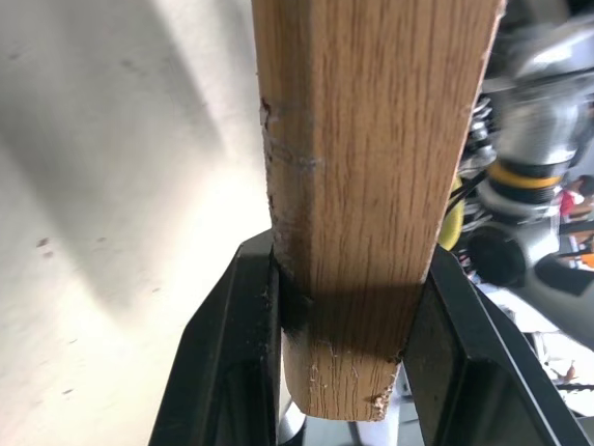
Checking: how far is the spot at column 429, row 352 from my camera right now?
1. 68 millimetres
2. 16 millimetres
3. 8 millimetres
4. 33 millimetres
1. 68 millimetres
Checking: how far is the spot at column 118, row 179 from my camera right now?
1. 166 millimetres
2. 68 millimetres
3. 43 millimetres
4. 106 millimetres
1. 166 millimetres
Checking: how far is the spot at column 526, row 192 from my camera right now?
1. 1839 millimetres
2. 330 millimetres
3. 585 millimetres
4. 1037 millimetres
2. 330 millimetres
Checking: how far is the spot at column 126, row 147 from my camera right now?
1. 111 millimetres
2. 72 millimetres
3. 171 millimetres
3. 171 millimetres
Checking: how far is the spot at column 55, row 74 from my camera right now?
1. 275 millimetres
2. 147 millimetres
2. 147 millimetres
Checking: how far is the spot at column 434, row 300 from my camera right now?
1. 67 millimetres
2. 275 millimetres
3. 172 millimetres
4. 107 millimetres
1. 67 millimetres
